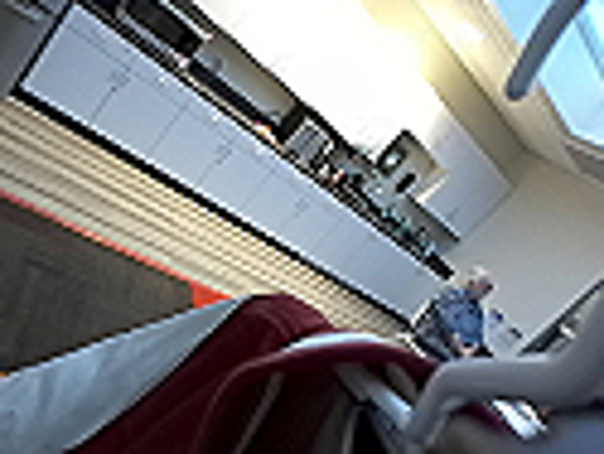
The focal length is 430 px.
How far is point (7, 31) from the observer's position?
2943 mm

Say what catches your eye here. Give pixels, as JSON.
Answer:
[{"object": "pale sleeve", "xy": [79, 393]}, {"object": "seated person", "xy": [461, 311]}]

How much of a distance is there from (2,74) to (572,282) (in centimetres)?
582.0

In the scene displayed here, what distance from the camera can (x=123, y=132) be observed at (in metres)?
3.663

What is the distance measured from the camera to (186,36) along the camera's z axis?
11.522 ft

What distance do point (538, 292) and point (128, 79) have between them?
16.100 feet

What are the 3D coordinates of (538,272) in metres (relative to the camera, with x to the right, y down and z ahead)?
(2.856, 0.555, 5.187)

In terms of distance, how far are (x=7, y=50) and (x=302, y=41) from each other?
7.383 ft

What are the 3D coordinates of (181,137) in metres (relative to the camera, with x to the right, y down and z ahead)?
(-1.063, -0.787, 3.842)

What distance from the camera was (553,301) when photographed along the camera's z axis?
498.6 cm

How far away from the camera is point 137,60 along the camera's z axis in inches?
135.64

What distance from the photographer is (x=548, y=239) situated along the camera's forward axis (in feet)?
17.346

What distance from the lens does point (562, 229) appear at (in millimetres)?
5244

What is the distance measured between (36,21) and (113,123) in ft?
2.836

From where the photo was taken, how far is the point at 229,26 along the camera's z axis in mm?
3627
